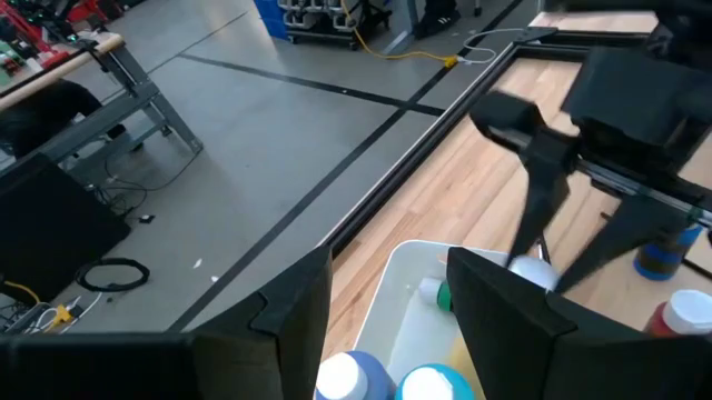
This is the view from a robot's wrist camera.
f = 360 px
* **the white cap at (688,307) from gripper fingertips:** 259 millimetres.
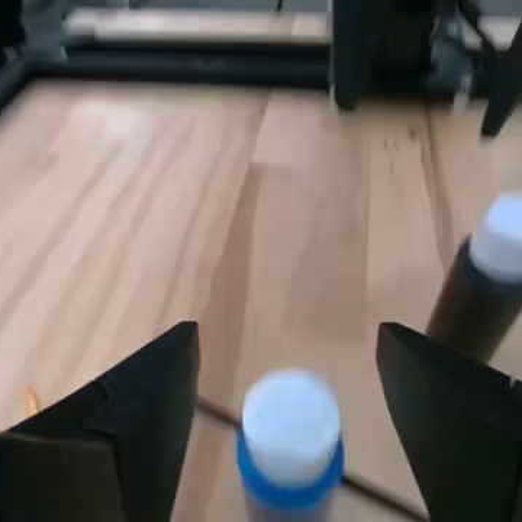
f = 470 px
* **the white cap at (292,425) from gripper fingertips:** 31 millimetres.
